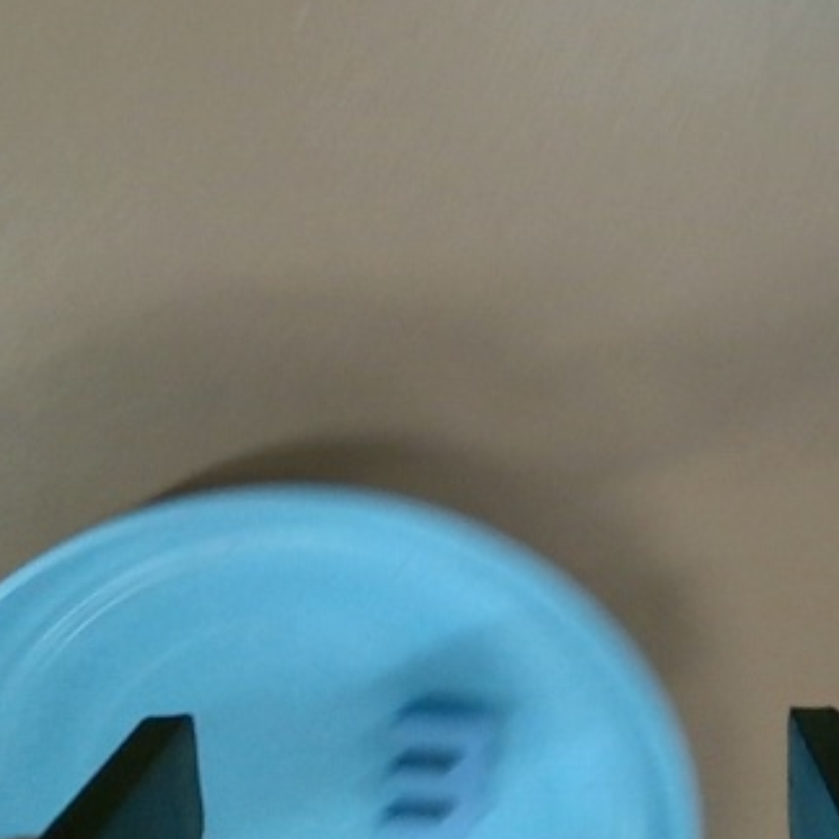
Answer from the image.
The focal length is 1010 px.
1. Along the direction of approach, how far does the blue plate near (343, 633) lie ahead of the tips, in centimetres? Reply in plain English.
In the pointing direction, the distance still to close between the jaws and the blue plate near (343, 633) is 8.3 cm.
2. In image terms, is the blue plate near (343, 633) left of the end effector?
Yes
